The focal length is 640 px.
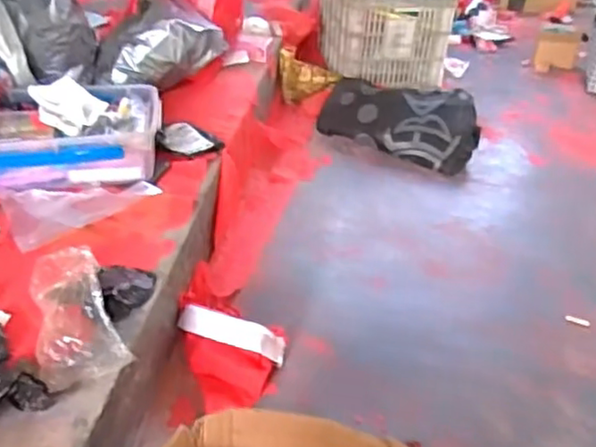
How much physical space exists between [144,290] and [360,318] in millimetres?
436

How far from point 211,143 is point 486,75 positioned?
127.9 cm

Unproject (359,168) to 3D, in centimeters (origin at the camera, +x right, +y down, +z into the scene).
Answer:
(16.0, -14.6, 174.1)

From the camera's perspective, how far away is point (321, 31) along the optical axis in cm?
252.5

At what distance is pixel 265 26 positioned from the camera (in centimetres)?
199.9

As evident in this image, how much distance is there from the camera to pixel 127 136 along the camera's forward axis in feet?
4.086

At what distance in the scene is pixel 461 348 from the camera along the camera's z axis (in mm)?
1183

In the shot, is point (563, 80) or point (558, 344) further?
point (563, 80)

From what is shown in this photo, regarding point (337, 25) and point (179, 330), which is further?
point (337, 25)

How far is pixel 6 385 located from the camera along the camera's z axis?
0.776 meters

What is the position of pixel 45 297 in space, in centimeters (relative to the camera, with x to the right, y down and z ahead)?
(-38.5, 11.3, 95.7)

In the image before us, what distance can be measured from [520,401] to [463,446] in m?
0.156

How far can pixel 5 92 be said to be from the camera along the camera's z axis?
139.6 centimetres

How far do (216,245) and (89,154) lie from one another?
0.326 metres

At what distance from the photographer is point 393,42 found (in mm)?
2117

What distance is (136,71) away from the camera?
1557 millimetres

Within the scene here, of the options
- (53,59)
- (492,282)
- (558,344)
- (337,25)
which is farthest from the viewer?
(337,25)

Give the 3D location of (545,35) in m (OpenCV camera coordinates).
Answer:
(0.882, -0.670, 2.408)

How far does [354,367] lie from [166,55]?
35.03 inches

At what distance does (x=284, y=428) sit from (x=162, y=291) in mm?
399

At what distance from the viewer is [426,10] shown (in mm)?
2089

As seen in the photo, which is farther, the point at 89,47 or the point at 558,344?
the point at 89,47

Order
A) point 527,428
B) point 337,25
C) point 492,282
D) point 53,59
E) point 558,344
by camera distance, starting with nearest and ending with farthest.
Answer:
point 527,428, point 558,344, point 492,282, point 53,59, point 337,25
